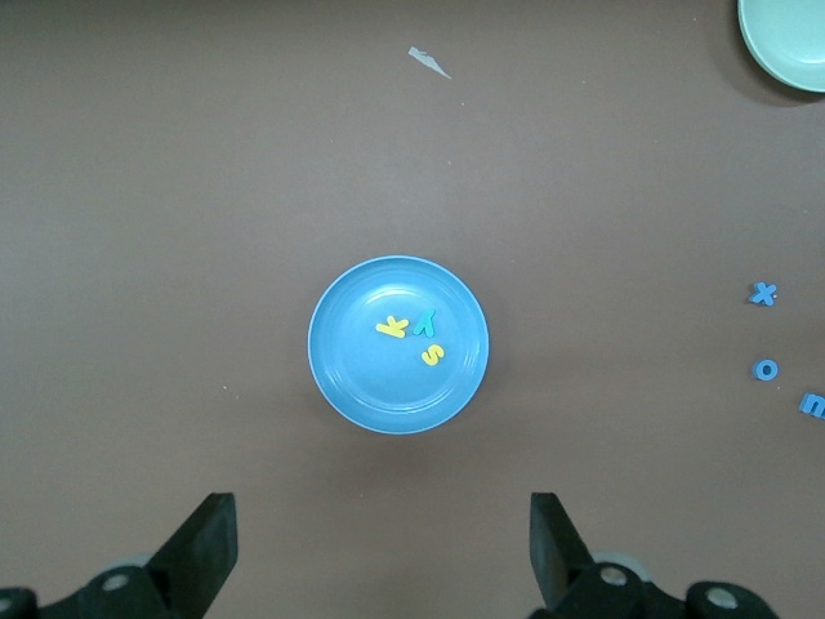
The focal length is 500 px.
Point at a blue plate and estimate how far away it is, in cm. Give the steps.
Pixel: (400, 377)
Endpoints: (308, 344), (487, 344)
Span in pixels = 487 - 308 = 179 px
Actual span: about 19.6 cm
Distance from the camera = focal length * actual span / span in pixels = 500 * 19.6 / 179 = 54.7 cm
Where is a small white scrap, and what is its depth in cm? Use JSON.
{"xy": [419, 54], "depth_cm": 54.2}
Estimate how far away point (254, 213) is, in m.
0.555
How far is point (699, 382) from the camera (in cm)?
57.7
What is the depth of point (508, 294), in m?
0.566
